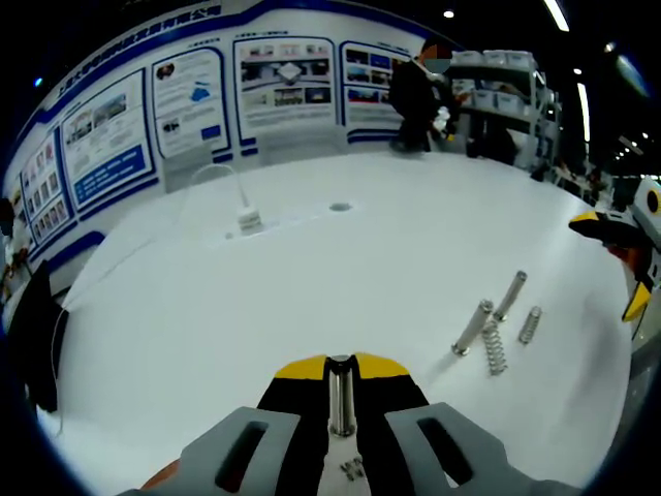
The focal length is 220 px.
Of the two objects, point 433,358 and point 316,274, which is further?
point 316,274

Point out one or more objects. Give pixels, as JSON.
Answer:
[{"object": "held pin", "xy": [339, 398]}]

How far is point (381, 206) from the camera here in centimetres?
41.5

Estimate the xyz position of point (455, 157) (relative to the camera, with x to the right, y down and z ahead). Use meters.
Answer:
(0.706, -0.561, 1.057)

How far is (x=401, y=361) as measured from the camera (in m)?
0.157

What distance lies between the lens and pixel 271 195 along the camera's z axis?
0.500 m

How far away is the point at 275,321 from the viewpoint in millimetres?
197

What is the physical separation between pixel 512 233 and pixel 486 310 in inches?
12.45

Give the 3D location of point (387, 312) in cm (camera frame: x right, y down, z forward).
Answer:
(5.0, 5.7, 20.1)

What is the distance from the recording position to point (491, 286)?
215mm

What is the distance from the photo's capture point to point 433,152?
1.165 m

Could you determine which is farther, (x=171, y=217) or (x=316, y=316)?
(x=171, y=217)

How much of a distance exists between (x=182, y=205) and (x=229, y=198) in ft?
0.601

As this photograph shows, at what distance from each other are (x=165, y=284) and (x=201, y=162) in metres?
1.606

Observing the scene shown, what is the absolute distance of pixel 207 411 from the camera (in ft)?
0.380

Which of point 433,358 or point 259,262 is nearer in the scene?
point 433,358

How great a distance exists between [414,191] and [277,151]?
0.648 metres

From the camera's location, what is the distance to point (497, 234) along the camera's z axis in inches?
12.54
